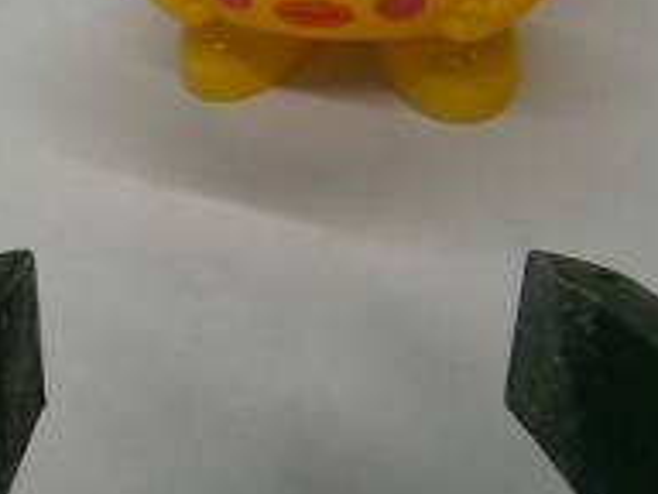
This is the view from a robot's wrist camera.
Weighing the spot at (128, 406) against the spot at (29, 207) for camera distance, the nearer is the spot at (128, 406).
The estimated depth of the spot at (107, 97) from the camera is 20.5 cm.
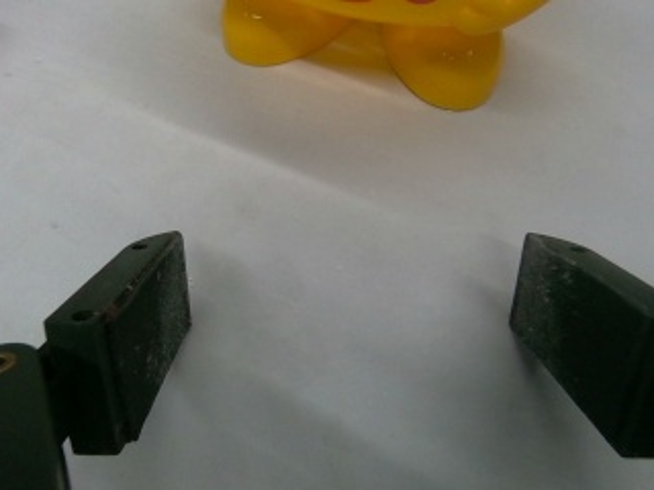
Weighing the spot at (197, 109) against the spot at (52, 272) for camera distance, the nearer is the spot at (52, 272).
The estimated depth of the spot at (97, 148) from the camera is 12.4 cm.
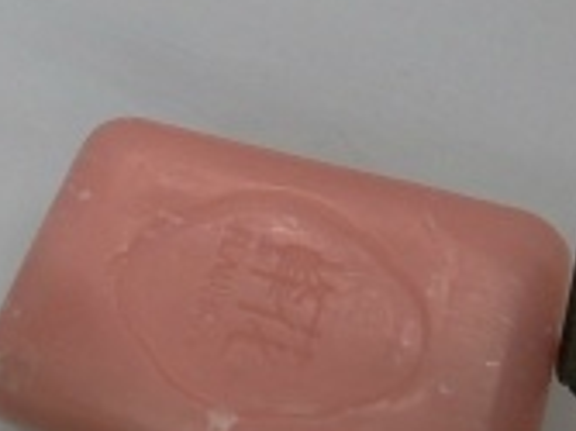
The estimated depth of the spot at (457, 243) from the camera is 11.2 cm.
